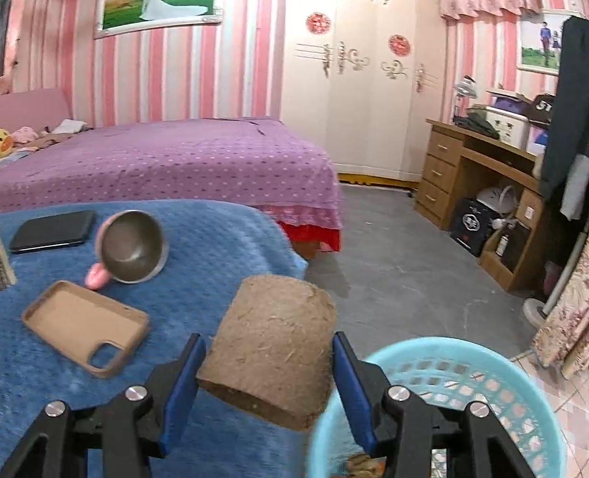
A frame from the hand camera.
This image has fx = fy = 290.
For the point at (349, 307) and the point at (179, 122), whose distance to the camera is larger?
The point at (179, 122)
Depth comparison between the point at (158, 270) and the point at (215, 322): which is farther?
The point at (158, 270)
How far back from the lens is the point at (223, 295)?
~10.8 inches
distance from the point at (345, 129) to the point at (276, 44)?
~45.7 inches
